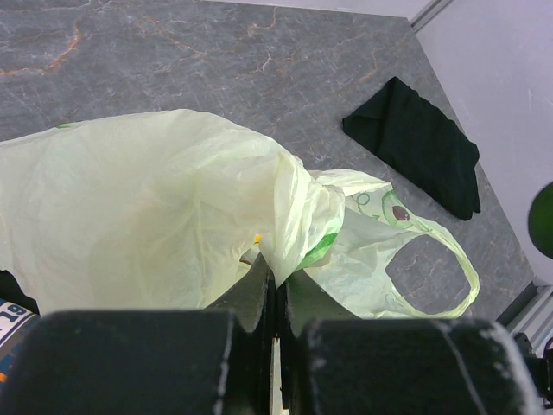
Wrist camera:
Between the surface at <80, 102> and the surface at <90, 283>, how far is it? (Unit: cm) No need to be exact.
~27 cm
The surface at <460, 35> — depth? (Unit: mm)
~799 mm
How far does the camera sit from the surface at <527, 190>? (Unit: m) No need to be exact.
~0.76 m
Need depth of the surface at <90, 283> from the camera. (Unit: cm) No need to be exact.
~22 cm
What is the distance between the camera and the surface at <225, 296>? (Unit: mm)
~90 mm
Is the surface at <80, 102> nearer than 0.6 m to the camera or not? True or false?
true
